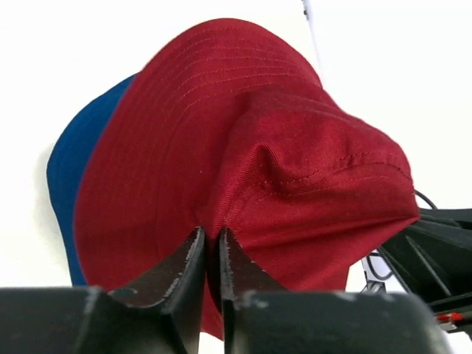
* **fingertip-to-blue hat at (76, 143) distance:** 15.7 centimeters
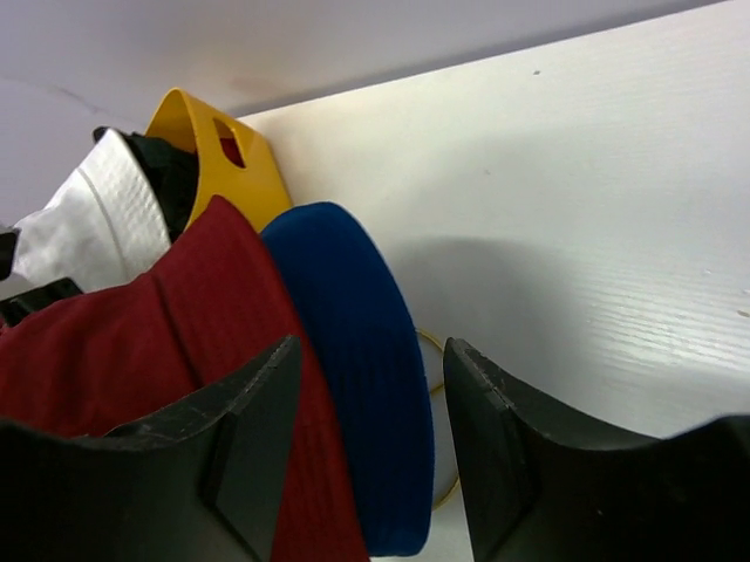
* **fingertip-to-yellow basket at (261, 198) distance:** 35.3 centimeters
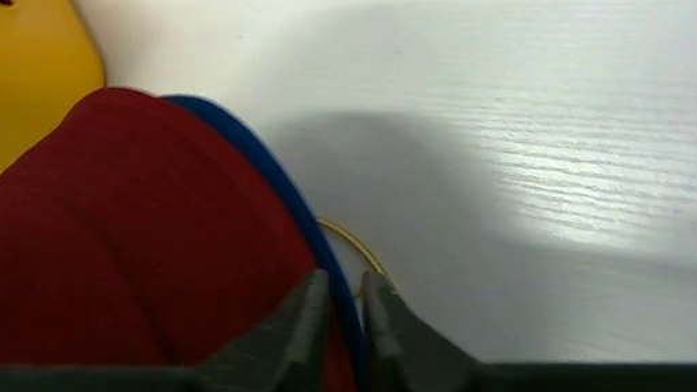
* **fingertip-to-yellow basket at (11, 66) distance:** 29.6 centimeters
